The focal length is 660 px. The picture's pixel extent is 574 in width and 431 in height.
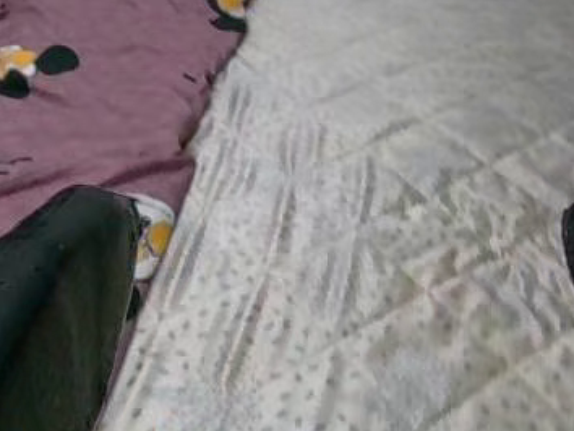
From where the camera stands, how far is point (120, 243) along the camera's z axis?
94 mm

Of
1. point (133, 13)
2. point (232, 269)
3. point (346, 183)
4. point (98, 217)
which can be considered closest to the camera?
point (98, 217)

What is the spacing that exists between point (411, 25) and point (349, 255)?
0.455 metres

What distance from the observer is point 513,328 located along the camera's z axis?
54.5 cm

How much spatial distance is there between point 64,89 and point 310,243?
1.116ft

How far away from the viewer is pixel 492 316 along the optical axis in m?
0.552

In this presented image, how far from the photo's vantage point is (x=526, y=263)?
59.7 centimetres

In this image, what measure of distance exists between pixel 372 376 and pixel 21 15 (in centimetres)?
65.2

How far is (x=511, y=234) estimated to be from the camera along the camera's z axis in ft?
2.046

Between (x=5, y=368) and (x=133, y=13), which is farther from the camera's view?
(x=133, y=13)

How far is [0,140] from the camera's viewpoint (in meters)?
0.664

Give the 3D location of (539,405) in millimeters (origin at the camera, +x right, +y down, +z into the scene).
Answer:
(185, 140, 494)

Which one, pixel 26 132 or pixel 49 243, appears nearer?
pixel 49 243

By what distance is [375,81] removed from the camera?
2.644ft

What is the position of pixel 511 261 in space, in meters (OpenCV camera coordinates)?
(0.202, 0.041, 0.598)

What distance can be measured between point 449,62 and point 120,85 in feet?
1.360

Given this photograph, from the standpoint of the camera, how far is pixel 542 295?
570 millimetres

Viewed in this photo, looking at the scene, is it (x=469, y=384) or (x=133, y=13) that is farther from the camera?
(x=133, y=13)

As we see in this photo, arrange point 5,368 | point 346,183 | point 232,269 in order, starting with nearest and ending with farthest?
point 5,368 < point 232,269 < point 346,183

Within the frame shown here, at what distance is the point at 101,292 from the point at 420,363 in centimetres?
46.0

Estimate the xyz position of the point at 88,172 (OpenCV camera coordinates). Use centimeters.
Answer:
(-18.5, -4.1, 62.4)

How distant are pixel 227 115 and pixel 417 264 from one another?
284 mm

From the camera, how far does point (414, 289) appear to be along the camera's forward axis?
0.572m
